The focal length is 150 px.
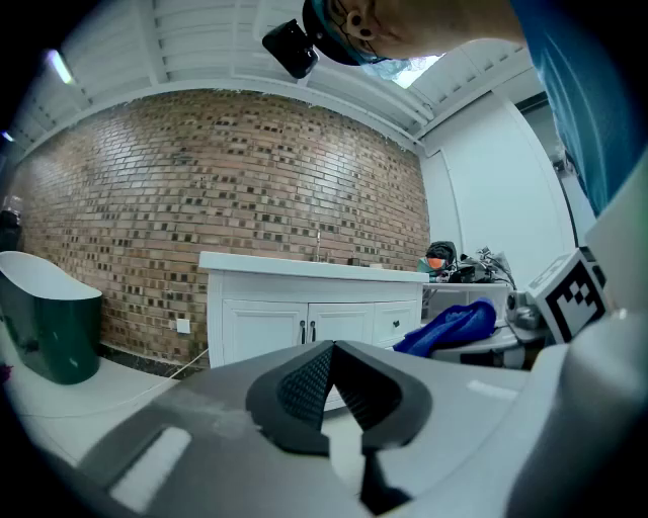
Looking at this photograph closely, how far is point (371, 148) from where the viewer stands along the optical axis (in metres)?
1.306

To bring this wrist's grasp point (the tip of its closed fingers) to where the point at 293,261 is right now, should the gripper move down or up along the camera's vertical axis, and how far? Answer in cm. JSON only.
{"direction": "up", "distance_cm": 5.7}

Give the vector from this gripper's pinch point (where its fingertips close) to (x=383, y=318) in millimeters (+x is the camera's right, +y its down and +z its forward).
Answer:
(239, 200, 539)

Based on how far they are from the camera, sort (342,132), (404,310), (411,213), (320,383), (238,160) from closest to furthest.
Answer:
(320,383) < (404,310) < (238,160) < (342,132) < (411,213)

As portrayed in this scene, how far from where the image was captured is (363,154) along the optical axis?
49.78 inches

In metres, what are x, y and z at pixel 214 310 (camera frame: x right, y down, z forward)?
(-0.371, 0.154, 0.414)

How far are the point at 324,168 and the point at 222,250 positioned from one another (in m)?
0.958

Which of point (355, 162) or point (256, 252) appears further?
point (355, 162)

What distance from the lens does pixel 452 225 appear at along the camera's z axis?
1.347 meters

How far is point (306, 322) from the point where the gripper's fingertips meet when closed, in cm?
45.7

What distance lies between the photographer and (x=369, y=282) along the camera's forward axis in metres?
0.631

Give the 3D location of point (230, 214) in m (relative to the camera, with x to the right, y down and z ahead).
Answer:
(-0.623, -0.302, 0.844)

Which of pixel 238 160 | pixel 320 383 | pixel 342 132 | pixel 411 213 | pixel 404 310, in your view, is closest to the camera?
pixel 320 383

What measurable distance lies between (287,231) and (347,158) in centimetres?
87.0

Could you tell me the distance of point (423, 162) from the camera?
1.574m

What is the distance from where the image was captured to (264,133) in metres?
0.935

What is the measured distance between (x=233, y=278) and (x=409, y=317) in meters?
0.808

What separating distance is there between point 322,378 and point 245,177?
1.176 meters

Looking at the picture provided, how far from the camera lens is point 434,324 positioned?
0.459 ft

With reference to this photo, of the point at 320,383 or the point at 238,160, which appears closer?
the point at 320,383

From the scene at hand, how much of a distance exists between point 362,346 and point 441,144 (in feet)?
7.814

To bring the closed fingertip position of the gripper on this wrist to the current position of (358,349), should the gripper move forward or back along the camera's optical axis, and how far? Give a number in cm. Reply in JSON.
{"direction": "back", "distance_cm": 2.0}

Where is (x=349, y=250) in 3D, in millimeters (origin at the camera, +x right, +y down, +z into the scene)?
(158, -92, 1142)

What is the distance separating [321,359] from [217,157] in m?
1.335

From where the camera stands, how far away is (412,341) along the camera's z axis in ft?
0.475

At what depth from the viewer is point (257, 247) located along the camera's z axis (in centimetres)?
90.2

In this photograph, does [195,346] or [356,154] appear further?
[356,154]
